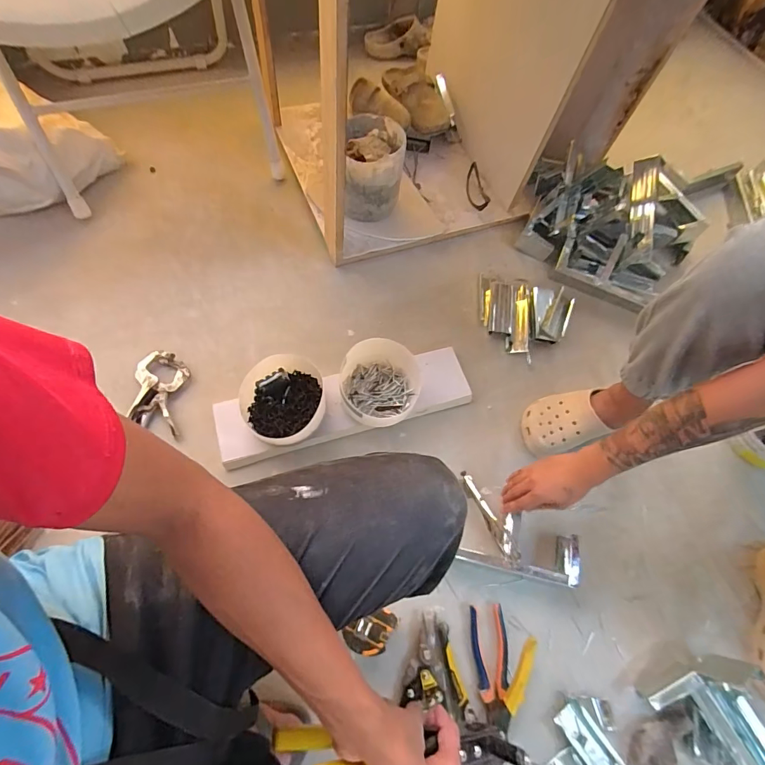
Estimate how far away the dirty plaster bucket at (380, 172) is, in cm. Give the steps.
Opposite edges: (376, 115), (374, 222)
True span ≈ 24.5 cm
Span in pixels = √((376 - 374)² + (222 - 115)²) = 107 px
Focal length ≈ 400 px
Depth = focal length × true span / span in pixels = 400 × 24.5 / 107 = 91.6 cm
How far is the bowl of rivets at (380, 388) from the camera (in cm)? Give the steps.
Opposite edges: (380, 338), (380, 427)
True span ≈ 17.2 cm
Span in pixels = 427 - 338 = 89 px
Depth = focal length × true span / span in pixels = 400 × 17.2 / 89 = 77.3 cm
